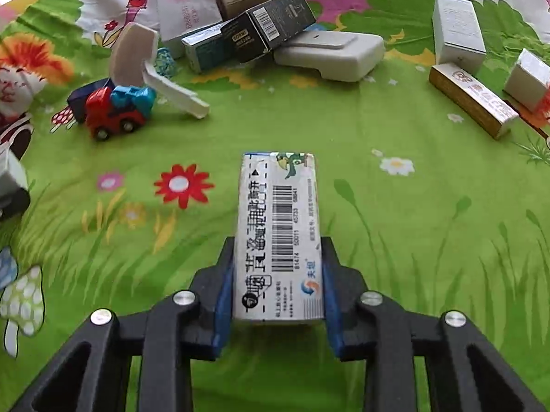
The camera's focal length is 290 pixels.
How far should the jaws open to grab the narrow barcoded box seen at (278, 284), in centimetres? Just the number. 3.2
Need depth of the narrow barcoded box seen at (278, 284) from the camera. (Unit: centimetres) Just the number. 9.7
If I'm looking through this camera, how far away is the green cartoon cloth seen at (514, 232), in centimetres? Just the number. 11.8
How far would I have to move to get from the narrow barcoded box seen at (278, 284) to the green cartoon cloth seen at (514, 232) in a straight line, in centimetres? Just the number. 13.6
